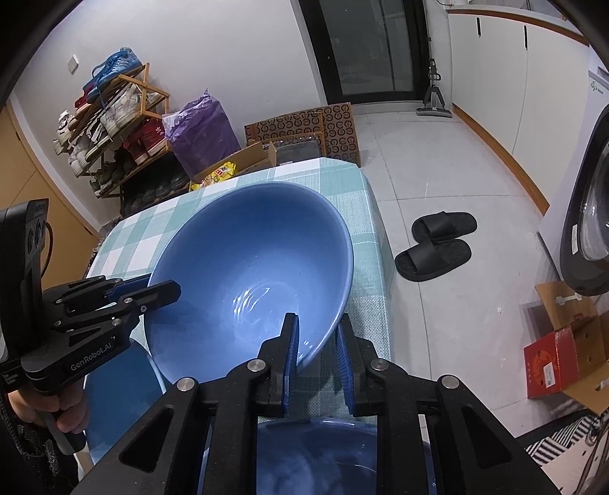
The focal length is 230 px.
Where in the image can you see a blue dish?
(327, 457)

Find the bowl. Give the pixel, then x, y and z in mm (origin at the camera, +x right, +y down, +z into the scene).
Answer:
(251, 274), at (-63, 11, 227)

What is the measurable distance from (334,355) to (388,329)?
52 millimetres

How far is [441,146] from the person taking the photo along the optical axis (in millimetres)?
1045

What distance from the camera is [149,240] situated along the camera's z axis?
1.219 feet

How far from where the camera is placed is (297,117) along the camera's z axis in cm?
87.3

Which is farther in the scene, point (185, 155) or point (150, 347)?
point (185, 155)

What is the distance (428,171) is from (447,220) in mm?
387

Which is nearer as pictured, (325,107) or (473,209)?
(473,209)

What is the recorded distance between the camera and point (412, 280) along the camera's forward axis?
681 mm

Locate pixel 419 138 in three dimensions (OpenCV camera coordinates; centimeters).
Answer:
(61.0, -73.6, 112.9)

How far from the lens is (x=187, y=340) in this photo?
0.16 metres

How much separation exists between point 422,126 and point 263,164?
1133 mm

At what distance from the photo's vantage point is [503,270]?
60.7cm

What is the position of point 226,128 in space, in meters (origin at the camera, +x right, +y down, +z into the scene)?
(-0.380, -0.579, 0.829)

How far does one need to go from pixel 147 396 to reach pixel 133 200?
50.17 inches

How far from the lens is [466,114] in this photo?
1095 millimetres

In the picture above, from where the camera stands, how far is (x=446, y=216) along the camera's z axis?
0.71 m

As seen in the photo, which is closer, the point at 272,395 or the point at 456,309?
the point at 272,395
